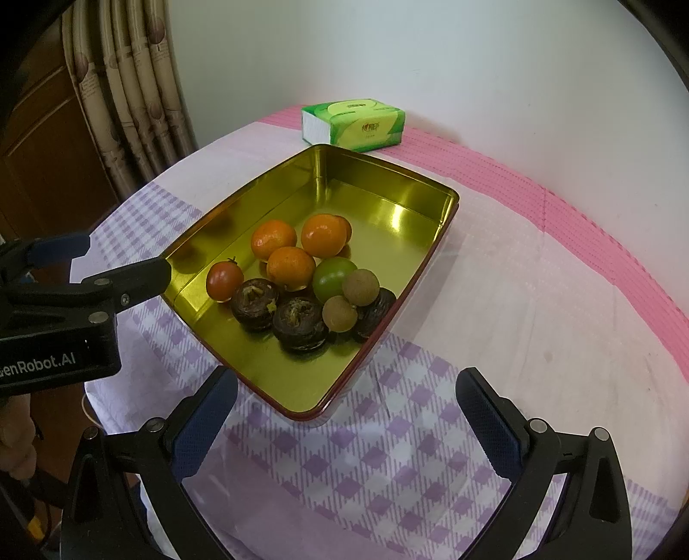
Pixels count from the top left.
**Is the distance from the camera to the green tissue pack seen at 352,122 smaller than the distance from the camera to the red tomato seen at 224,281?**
No.

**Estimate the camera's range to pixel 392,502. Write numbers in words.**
One hundred twenty-eight millimetres.

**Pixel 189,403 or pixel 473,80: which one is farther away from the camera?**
Pixel 473,80.

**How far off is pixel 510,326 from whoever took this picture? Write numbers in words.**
Two hundred one millimetres.

